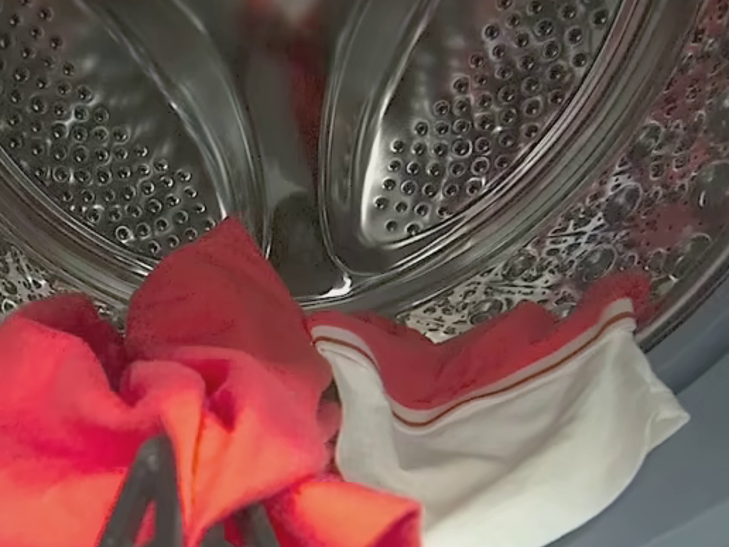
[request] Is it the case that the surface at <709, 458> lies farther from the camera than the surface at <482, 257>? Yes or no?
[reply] No
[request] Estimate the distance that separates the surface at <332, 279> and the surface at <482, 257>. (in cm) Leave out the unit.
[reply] 11.1
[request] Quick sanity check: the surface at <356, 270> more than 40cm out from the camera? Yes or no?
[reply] Yes
